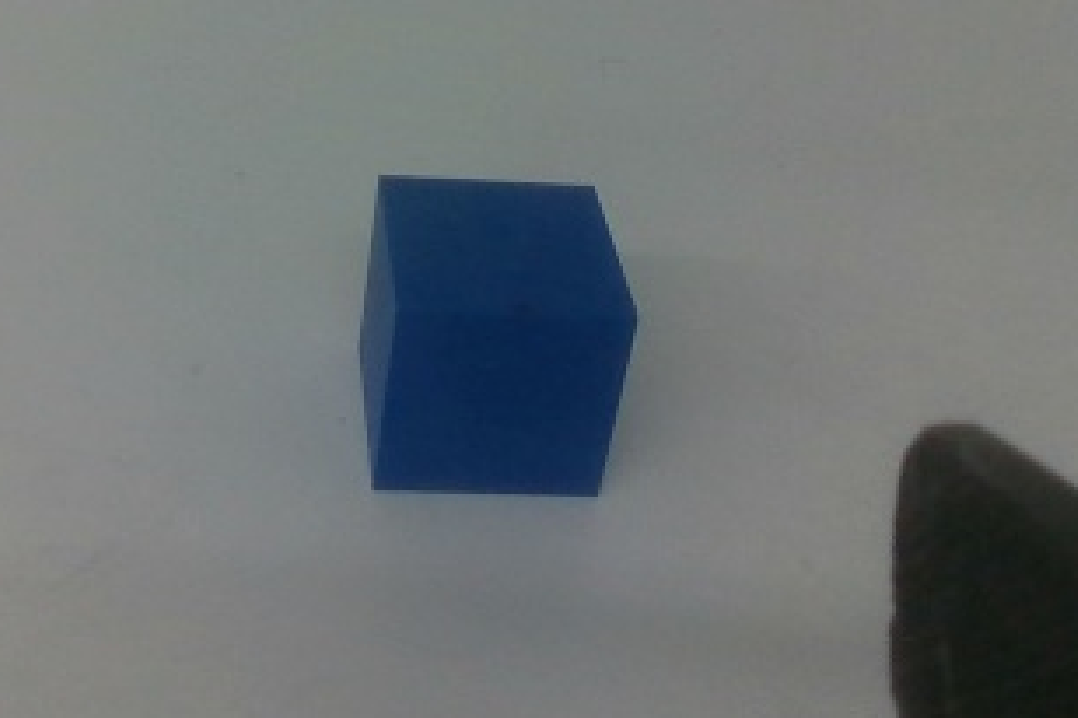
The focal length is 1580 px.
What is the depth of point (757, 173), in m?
0.478
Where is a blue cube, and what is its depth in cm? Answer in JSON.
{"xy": [502, 316], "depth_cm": 31.5}
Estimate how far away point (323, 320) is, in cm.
39.6
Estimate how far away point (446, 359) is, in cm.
32.1
